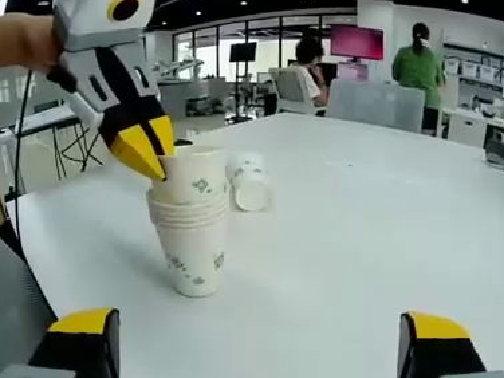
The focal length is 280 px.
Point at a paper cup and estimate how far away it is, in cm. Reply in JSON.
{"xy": [195, 169], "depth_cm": 21.2}
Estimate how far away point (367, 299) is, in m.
0.251
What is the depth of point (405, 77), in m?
2.064
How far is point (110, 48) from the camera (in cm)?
20.3
